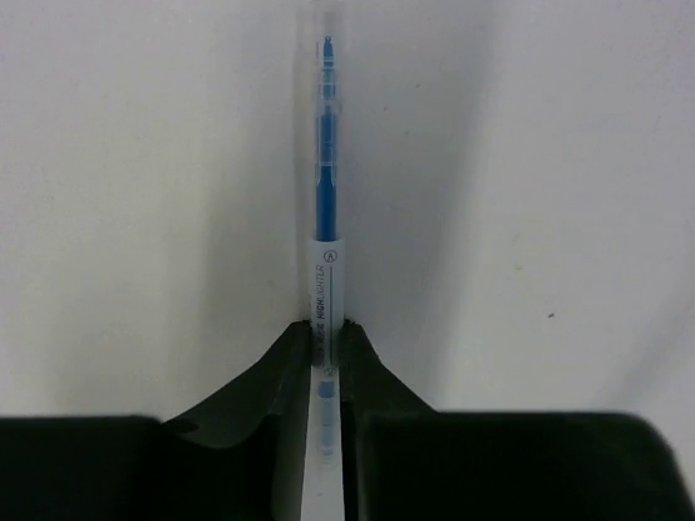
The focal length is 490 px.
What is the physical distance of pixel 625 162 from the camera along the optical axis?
12.0 cm

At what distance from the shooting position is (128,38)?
108 millimetres

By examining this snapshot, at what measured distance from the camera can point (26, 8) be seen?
106 millimetres

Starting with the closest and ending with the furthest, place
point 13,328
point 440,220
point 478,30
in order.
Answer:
point 478,30, point 440,220, point 13,328

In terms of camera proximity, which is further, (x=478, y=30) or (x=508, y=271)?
(x=508, y=271)

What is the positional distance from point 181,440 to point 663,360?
159mm

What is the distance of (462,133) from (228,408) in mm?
81

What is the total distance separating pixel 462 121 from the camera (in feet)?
0.381

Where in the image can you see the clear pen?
[326,225]

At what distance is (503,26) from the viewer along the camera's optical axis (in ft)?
0.347

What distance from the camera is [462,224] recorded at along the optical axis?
13.0cm

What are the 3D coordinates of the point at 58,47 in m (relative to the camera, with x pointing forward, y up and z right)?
(0.109, 0.047, -0.064)

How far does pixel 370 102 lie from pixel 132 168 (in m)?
0.062

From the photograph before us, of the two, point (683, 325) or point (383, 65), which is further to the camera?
point (683, 325)

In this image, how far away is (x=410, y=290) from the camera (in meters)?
0.141

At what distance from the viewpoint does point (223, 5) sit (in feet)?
0.344

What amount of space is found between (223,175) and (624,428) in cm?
10.9

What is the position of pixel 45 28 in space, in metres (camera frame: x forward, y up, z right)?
(0.107, 0.051, -0.066)
